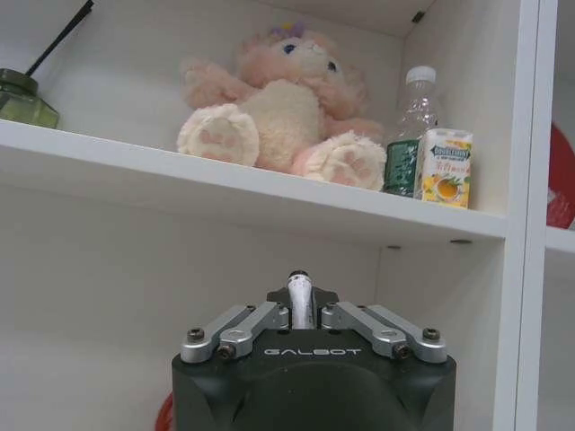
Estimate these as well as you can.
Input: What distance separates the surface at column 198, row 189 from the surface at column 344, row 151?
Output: 5 inches
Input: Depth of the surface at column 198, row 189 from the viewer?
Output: 11 inches
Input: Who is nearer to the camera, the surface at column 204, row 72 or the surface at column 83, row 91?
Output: the surface at column 204, row 72
